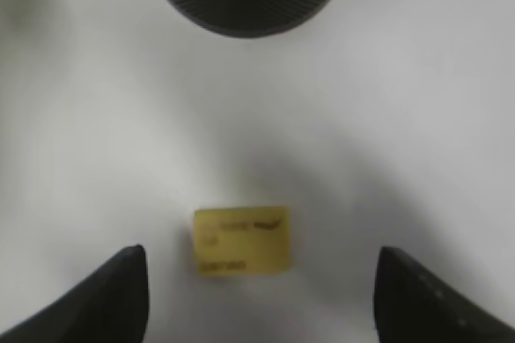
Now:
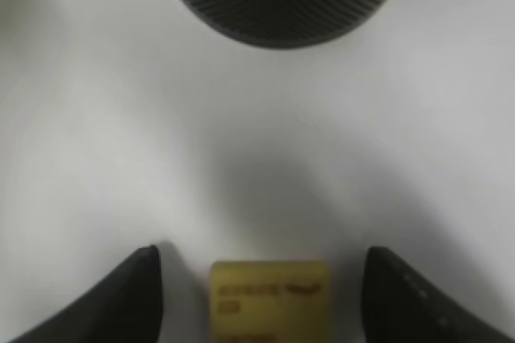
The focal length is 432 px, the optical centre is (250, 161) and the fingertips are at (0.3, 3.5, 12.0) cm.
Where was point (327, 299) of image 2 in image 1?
[287, 233]
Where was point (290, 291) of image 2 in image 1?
[256, 227]
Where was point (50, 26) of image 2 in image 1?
[60, 20]
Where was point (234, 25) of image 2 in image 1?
[209, 18]
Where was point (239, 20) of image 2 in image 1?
[212, 14]
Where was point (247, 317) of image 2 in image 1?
[223, 248]
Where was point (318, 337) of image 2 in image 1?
[279, 260]
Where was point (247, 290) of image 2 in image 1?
[222, 227]
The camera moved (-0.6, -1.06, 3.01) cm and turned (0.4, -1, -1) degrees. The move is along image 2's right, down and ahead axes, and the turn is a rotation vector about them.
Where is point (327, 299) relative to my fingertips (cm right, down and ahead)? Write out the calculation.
Same point in image 1: (287, 233)
Lens distortion: small
Corrected for the turn = (287, 233) rotated by (-0.4, 1, 1) degrees = (293, 237)
Parallax in y = 237 - 299 = -62 px
Pixels from centre = 237 - 161 = 76 px
Depth = (focal length * move down - pixels from centre * move ahead) / parallax = (432 * (-1.06) - 76 * 3.01) / (-62) = (-457.92 - 228.76) / (-62) = -686.68 / (-62) = 11.1 cm
Right of the camera = (x - centre x) * depth / focal length = (327 - 250) * 11.1 / 432 = 2.0 cm
Down from the camera = (y - centre y) * depth / focal length = (299 - 161) * 11.1 / 432 = 3.5 cm
From the fingertips = (right, down, depth) - fingertips = (2.0, 3.5, 11.1) - (0.3, 3.5, 12.0) = (1.7, 0.0, -0.9) cm
Would closing now pinch that exact spot? yes
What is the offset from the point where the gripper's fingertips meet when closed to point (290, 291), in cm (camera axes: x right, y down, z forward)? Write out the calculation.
Same point in image 1: (256, 227)
Lens distortion: small
Corrected for the turn = (256, 227) rotated by (-0.4, 1, 1) degrees = (262, 230)
Parallax in y = 230 - 291 = -61 px
Pixels from centre = 230 - 161 = 69 px
Depth = (focal length * move down - pixels from centre * move ahead) / parallax = (432 * (-1.06) - 69 * 3.01) / (-61) = (-457.92 - 207.69) / (-61) = -665.61 / (-61) = 10.9 cm
Right of the camera = (x - centre x) * depth / focal length = (290 - 250) * 10.9 / 432 = 1.0 cm
Down from the camera = (y - centre y) * depth / focal length = (291 - 161) * 10.9 / 432 = 3.3 cm
From the fingertips = (right, down, depth) - fingertips = (1.0, 3.3, 10.9) - (0.3, 3.5, 12.0) = (0.7, -0.2, -1.1) cm
Would closing now pinch that exact spot? yes
